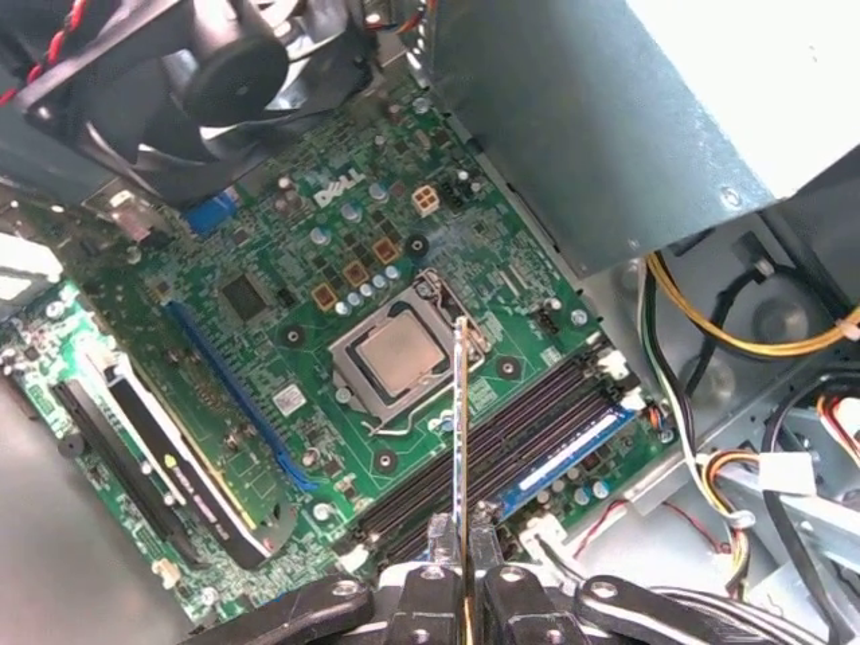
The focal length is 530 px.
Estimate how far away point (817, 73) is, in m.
0.125
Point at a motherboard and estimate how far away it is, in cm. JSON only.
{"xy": [237, 359], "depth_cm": 25.9}
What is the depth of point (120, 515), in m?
0.253
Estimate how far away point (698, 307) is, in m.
0.278
